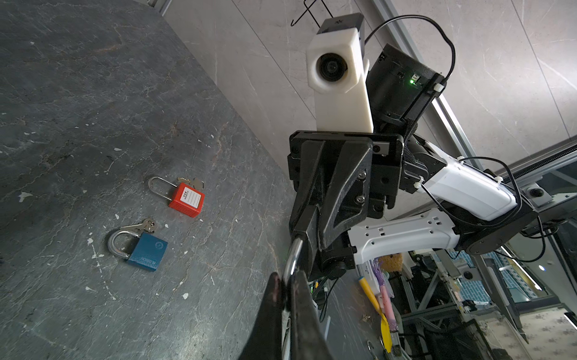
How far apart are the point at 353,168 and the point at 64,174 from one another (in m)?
0.33

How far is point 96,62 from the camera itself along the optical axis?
349 millimetres

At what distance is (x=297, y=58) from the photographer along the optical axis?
1.991 feet

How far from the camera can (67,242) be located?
0.711 feet

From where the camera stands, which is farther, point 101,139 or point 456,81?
point 456,81

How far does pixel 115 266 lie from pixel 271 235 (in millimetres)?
294

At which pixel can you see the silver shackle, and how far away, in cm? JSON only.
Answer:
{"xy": [294, 255], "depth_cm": 9.7}

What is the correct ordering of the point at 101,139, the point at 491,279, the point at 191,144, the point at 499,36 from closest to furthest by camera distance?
the point at 101,139 → the point at 191,144 → the point at 499,36 → the point at 491,279

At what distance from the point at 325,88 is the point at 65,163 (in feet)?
1.06

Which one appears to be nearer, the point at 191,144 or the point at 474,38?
the point at 191,144

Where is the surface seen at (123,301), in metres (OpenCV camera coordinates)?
(-0.186, 0.138, 0.228)

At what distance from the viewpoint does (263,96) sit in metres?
0.68

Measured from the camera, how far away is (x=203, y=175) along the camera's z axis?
41.1cm

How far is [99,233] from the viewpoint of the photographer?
0.24 meters

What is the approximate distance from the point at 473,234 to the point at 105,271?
1.807 ft

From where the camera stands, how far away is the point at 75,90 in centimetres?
30.0

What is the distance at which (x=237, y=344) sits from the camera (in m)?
0.30

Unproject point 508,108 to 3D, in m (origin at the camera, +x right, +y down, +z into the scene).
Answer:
(0.583, -0.153, 0.533)
